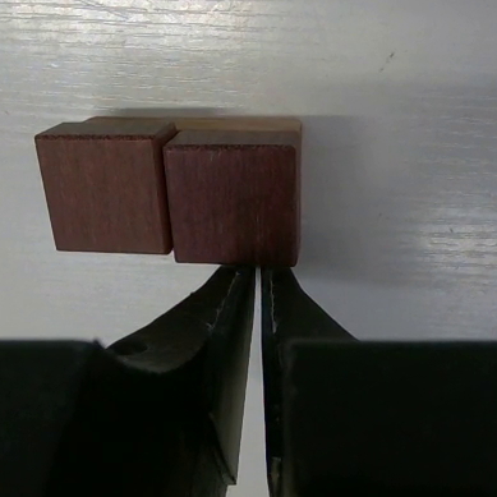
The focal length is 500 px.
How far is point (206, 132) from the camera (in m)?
0.126
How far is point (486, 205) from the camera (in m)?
0.137
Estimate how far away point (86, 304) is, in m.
0.165
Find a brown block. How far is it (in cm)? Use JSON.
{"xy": [102, 170], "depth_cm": 11.6}
